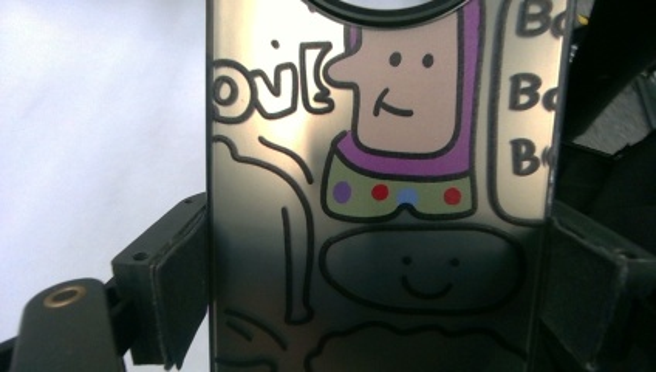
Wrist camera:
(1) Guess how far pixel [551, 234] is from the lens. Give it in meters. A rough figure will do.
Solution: about 0.07 m
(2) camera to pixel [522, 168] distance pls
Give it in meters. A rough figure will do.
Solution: about 0.07 m
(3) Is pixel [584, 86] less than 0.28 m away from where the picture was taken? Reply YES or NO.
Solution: NO
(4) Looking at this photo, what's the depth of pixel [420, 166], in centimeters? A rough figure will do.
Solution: about 7 cm
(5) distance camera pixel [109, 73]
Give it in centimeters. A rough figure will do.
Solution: about 22 cm
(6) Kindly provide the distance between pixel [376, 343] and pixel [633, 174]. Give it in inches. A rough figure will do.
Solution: about 11 in
